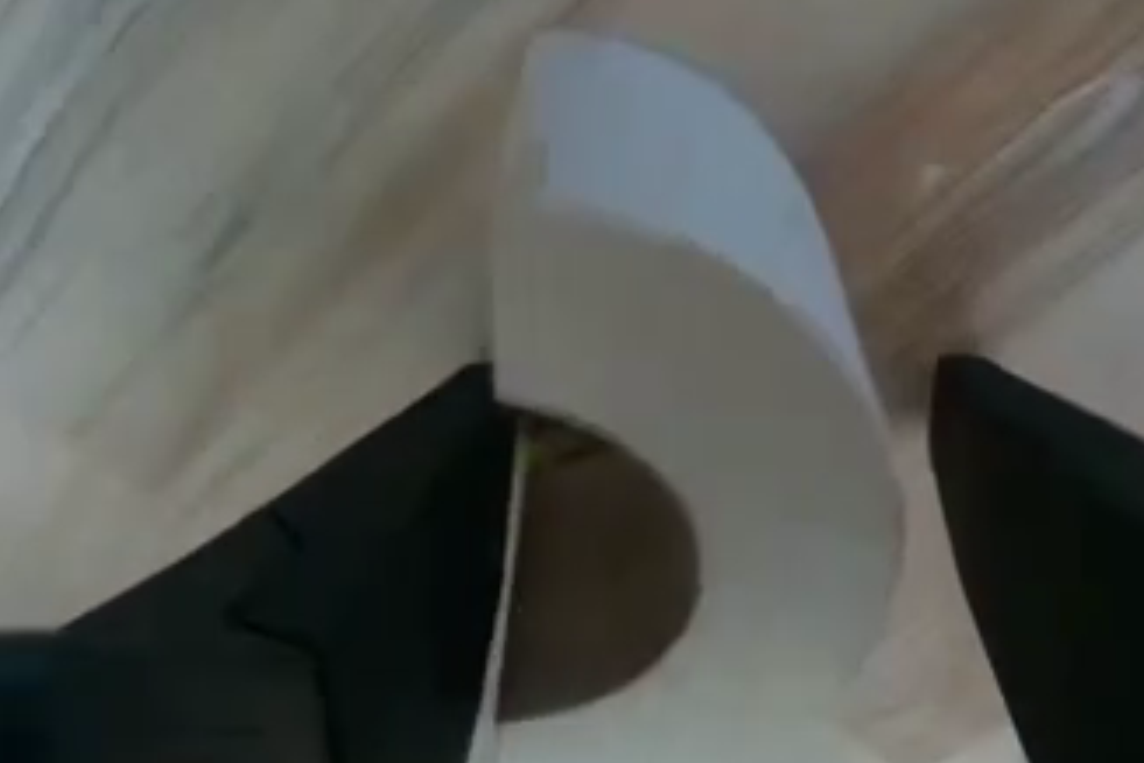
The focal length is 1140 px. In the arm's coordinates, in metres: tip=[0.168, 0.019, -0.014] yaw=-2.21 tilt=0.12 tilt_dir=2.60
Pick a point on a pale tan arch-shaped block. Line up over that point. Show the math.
Pale tan arch-shaped block: pixel (690, 365)
Going straight down, the gripper lands at: (720, 416)
Gap right in the image ≈ -0.005 m
Gap up in the image ≈ 0.020 m
Image right, in the arm's axes = (cos(yaw), sin(yaw)) = (cos(-2.21), sin(-2.21)) = (-0.597, -0.803)
Image up, in the arm's axes = (-sin(yaw), cos(yaw)) = (0.803, -0.597)
Move = gap right × image right + gap up × image up = -0.005 × (-0.597, -0.803) + 0.020 × (0.803, -0.597) = (0.019, -0.008) m
Target = tip + move = (0.168, 0.019) + (0.019, -0.008) = (0.187, 0.011) m
Length of the move = √(0.019² + (-0.008)²) = 0.021 m
Lined up to begin with (within 0.02 m)? 0.021 ≥ 0.02, so no
